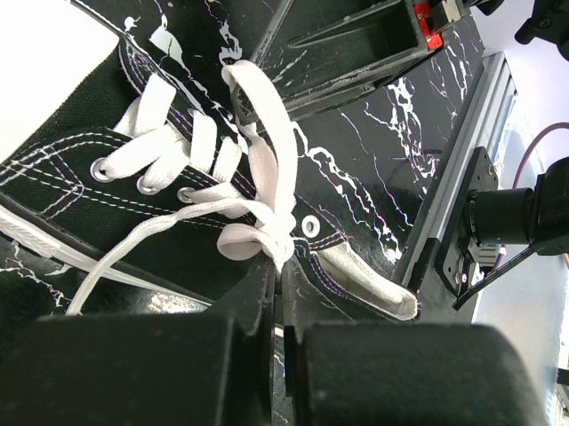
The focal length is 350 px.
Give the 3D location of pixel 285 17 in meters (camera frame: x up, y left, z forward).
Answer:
(0.079, 0.000, 0.136)

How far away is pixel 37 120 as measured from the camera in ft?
0.37

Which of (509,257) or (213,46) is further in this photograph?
(509,257)

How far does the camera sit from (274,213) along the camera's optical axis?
0.431 feet

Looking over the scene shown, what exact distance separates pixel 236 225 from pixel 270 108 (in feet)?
0.16

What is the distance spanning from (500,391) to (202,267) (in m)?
0.14

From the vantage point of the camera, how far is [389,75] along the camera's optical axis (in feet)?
0.54

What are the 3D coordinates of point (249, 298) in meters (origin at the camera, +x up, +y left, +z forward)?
(-0.022, 0.010, 0.091)

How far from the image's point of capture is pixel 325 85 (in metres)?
0.14

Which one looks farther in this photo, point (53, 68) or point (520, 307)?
point (520, 307)

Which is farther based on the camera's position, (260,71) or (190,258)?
(190,258)

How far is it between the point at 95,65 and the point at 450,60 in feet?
1.40

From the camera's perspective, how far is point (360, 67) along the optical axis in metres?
0.14

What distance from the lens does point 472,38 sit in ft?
1.55

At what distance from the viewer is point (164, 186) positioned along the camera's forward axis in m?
0.13

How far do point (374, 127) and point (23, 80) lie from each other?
0.26 metres

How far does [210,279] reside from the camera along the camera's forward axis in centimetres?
16.5
